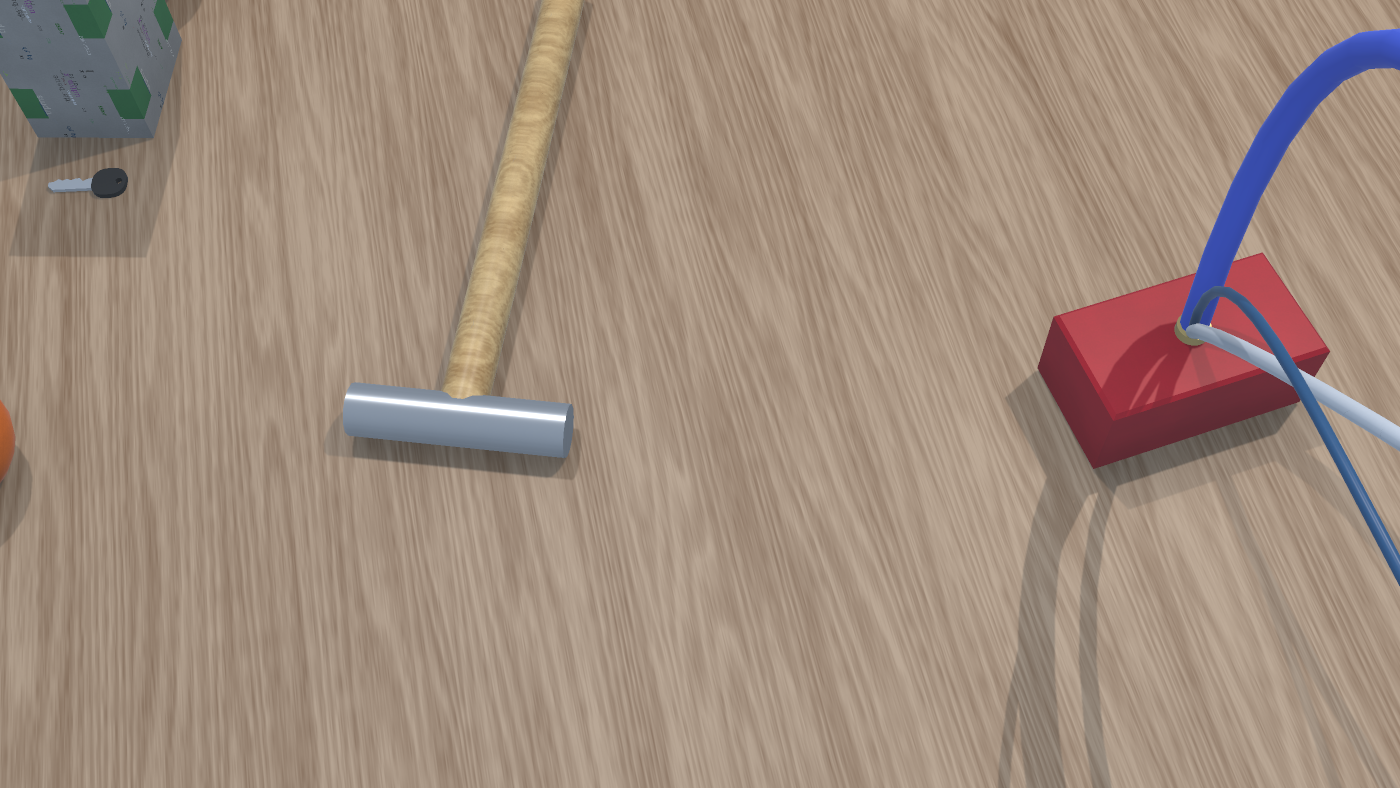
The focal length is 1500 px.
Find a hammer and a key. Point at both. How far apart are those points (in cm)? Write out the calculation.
Hammer: pixel (491, 289), depth: about 77.1 cm
Key: pixel (96, 184), depth: about 84.2 cm
Offset in the image plane: about 24.0 cm
Depth offset = 84.2 - 77.1 = 7.1 cm
Straight-line distance = sqrt(offset in the image plane^2 + depth offset^2) = sqrt(24.0^2 + 7.1^2) = 25.0 cm
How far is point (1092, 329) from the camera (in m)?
0.72
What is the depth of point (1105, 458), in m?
0.73
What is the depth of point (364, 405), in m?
0.73
